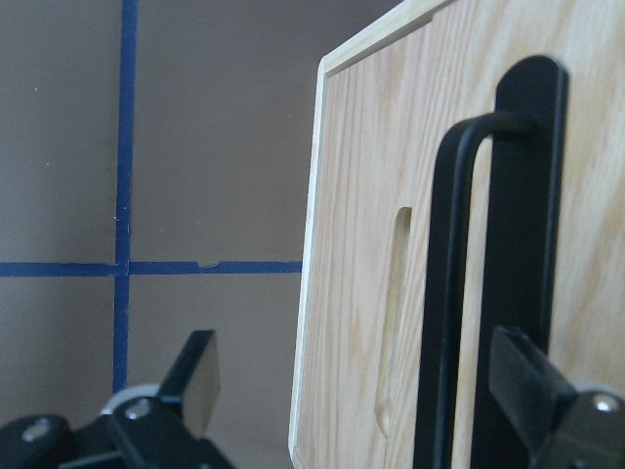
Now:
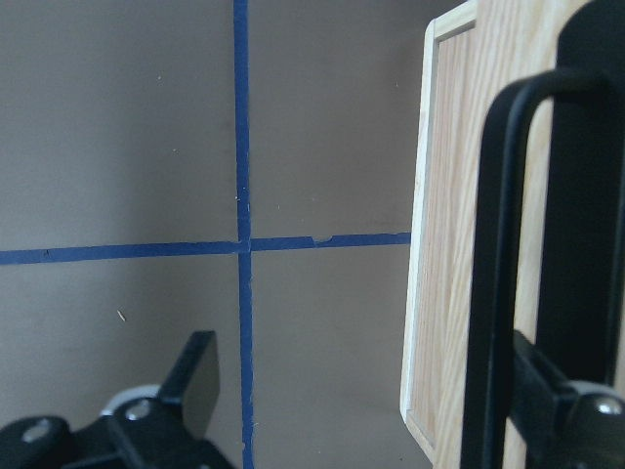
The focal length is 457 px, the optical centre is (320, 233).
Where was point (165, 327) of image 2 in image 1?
[27, 355]
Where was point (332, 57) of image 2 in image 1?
[223, 83]
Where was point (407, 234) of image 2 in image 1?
[298, 262]
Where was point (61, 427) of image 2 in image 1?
on the gripper
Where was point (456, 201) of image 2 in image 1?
[336, 230]
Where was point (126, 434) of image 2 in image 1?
on the gripper
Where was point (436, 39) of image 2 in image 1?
[326, 74]
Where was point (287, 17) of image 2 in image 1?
[178, 40]
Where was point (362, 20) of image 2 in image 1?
[255, 50]
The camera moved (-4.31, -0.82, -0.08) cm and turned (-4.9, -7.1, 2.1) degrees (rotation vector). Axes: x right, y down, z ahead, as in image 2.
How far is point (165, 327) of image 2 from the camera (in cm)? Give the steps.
In image 1: (27, 355)
Lens distortion: small
Corrected for the turn = (27, 355) rotated by (4.9, 7.1, -2.1) degrees = (109, 316)
Shift in x = 109 - 165 = -56 px
Pixels from centre = 109 - 320 = -211 px
Depth = (focal length * move right - pixels from centre * move ahead) / shift = (457 * (-4.31) - (-211) * (-0.08)) / (-56) = (-1969.67 - 16.88) / (-56) = -1986.55 / (-56) = 35.5 cm
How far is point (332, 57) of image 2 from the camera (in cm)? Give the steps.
In image 1: (223, 83)
Lens distortion: small
Corrected for the turn = (223, 83) rotated by (4.9, 7.1, -2.1) degrees = (273, 44)
Shift in x = 273 - 332 = -59 px
Pixels from centre = 273 - 320 = -47 px
Depth = (focal length * move right - pixels from centre * move ahead) / shift = (457 * (-4.31) - (-47) * (-0.08)) / (-59) = (-1969.67 - 3.76) / (-59) = -1973.43 / (-59) = 33.4 cm
